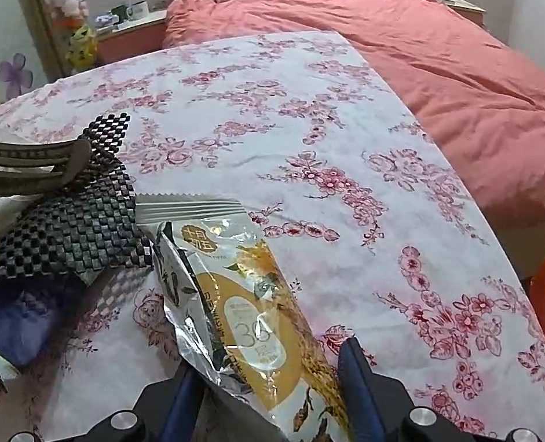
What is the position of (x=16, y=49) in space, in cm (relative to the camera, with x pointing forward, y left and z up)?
(139.6, 136.4, 98.1)

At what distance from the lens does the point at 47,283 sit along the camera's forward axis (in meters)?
0.12

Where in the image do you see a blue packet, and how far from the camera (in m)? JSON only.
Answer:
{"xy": [8, 312], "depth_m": 0.102}

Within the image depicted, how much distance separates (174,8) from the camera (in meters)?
1.54

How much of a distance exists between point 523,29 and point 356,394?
3228 millimetres

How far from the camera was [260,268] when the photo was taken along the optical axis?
4.51 inches

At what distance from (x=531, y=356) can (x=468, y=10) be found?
8.111 feet

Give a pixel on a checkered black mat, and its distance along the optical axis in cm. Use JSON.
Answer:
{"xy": [72, 228], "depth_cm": 14.0}

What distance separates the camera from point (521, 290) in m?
0.13

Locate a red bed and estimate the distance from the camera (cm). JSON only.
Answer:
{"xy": [478, 78], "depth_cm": 87.8}

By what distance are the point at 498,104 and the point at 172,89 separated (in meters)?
0.84

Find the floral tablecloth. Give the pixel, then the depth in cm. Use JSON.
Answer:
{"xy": [275, 118], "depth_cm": 23.2}

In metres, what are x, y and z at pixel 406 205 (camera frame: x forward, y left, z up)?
(0.171, -0.067, 0.009)

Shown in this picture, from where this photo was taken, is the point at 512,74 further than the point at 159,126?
Yes

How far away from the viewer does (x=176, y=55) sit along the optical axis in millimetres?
345

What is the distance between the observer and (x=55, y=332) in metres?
0.13

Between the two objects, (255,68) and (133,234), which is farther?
(255,68)

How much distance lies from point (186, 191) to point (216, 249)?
79 millimetres

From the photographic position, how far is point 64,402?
110 millimetres

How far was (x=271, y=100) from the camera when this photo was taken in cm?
25.1

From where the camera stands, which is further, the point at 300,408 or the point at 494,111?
the point at 494,111
